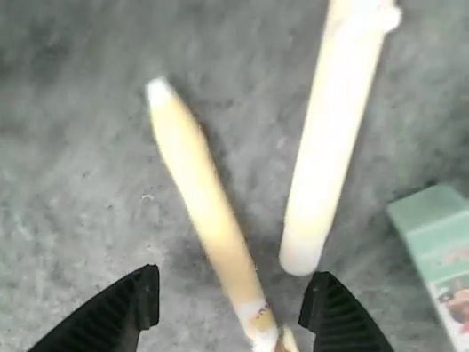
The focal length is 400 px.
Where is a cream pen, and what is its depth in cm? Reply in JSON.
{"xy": [202, 196], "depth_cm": 10.9}
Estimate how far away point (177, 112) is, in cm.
10.0
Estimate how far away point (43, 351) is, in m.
0.089
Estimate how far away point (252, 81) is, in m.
0.101
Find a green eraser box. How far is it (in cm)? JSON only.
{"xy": [437, 259], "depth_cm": 10.4}
